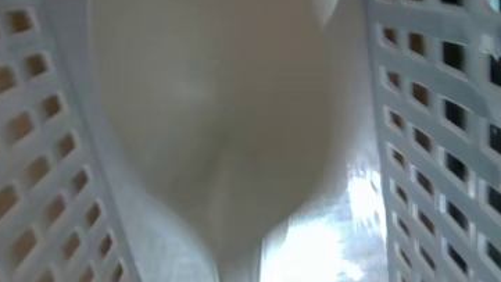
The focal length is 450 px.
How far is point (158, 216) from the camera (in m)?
0.173
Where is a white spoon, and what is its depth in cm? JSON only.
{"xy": [204, 28], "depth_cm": 14.6}
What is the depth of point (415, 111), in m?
0.132
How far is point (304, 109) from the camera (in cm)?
15.7
